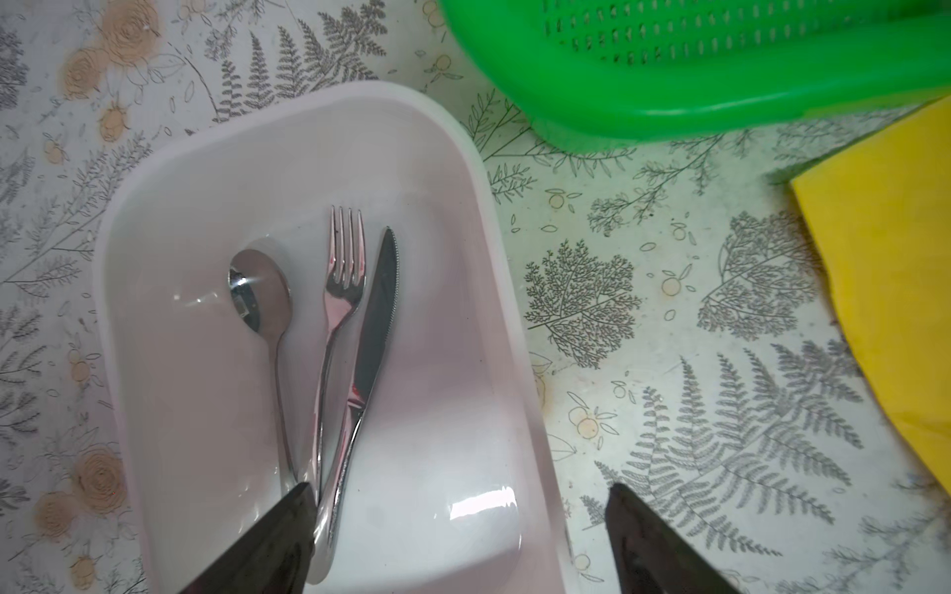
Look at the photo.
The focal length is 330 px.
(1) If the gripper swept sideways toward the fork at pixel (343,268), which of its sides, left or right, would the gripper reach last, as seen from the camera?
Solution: left
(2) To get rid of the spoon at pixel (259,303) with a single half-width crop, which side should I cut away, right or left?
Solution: left
